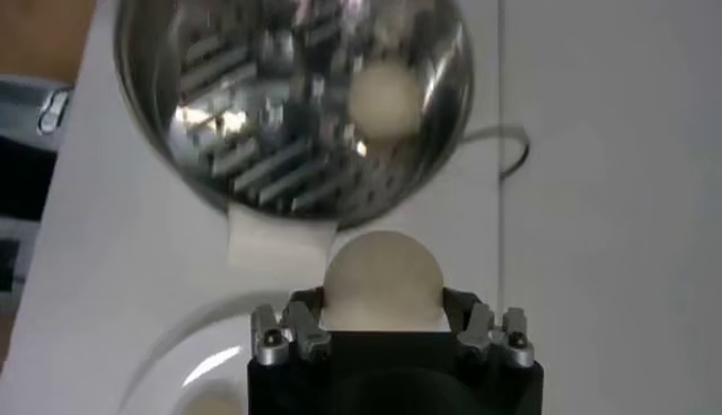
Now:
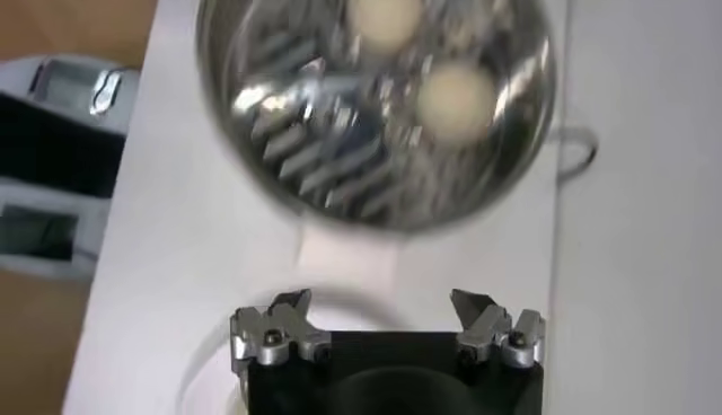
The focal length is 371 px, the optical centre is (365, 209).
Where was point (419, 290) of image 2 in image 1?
hidden
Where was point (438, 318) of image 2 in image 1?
hidden
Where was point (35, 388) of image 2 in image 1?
out of view
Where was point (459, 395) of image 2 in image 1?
on the gripper
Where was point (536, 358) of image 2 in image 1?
on the gripper
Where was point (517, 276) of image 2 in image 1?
hidden
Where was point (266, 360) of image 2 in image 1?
on the gripper
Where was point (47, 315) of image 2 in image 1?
out of view
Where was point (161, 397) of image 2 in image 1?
out of view
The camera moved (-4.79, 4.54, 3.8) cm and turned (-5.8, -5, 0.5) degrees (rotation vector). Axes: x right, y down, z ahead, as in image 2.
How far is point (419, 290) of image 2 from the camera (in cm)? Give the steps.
In image 1: hidden, so can't triangulate
Depth by eye ≈ 48.3 cm
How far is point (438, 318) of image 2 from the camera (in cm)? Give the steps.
In image 1: hidden, so can't triangulate
Depth by eye ≈ 48.1 cm
